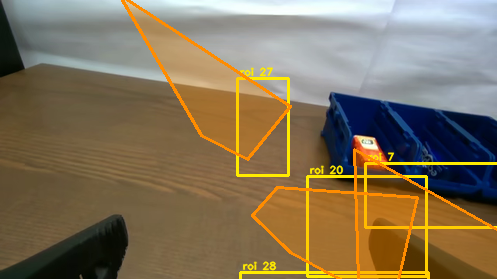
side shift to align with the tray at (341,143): right by 12.9 cm
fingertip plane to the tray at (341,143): 27.2 cm
